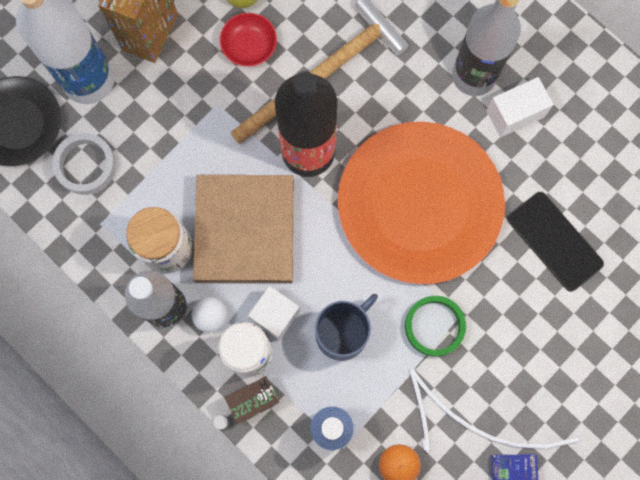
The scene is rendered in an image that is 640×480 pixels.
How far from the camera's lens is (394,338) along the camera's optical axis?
1.434 meters

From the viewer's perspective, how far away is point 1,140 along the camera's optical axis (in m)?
1.497

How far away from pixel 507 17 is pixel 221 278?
1.894ft

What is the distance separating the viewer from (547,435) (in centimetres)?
140.5

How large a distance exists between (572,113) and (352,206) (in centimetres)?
40.2

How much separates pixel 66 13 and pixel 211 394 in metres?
0.607

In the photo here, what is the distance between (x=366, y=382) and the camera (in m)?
1.421

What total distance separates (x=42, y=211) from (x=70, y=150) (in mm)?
111

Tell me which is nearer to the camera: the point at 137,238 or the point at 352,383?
the point at 137,238

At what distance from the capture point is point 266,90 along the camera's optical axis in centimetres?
151.7

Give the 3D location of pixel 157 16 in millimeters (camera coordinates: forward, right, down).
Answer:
(1450, -260, -357)

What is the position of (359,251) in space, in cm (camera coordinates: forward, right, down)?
(144.0, 6.3, 1.8)

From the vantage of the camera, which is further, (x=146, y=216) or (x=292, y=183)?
(x=292, y=183)

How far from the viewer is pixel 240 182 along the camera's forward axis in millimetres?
1448

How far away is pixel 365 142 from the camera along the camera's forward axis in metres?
1.475

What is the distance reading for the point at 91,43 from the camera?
4.500 feet

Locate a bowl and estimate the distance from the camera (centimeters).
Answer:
(248, 39), 153.1 centimeters
